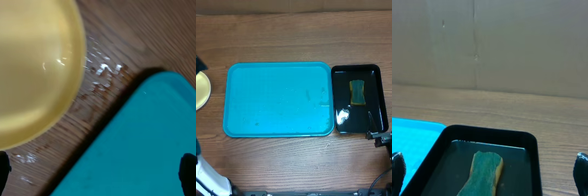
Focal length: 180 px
Point 169,116 nearer to the lens than point 16,18? (yes/no) -> no
Point 148,55 is how far from the camera? Use centimeters. Roughly is fine. Spell it out. -> twenty-three centimetres
Depth of point 80,34 from the viewer? Use centimeters. Roughly is fine. Spell it out. -> seventeen centimetres
is point 101,97 nearer to camera compared to point 157,175
(yes/no) -> yes
